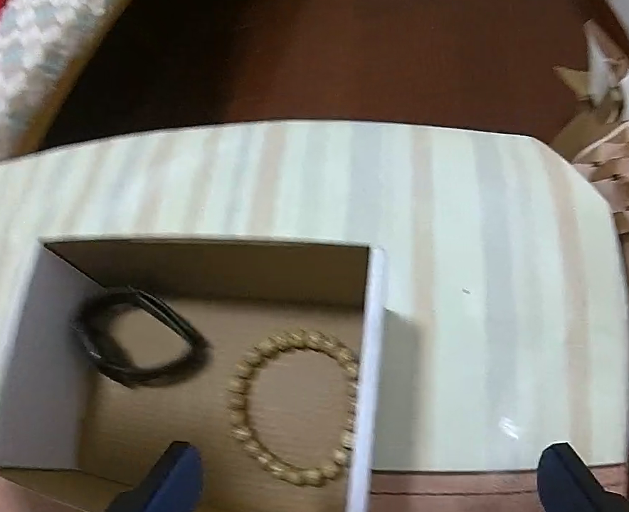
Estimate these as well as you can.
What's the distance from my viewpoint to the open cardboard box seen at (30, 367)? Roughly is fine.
19 cm
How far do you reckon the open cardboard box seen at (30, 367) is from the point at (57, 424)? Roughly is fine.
4 cm
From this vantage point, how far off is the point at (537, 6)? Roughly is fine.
102 cm
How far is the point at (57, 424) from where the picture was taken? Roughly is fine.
20 cm
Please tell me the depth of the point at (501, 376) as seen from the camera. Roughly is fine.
20 cm
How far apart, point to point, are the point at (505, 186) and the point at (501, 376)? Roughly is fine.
12 cm
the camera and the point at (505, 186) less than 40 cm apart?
yes
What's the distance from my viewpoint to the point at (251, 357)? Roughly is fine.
22 cm
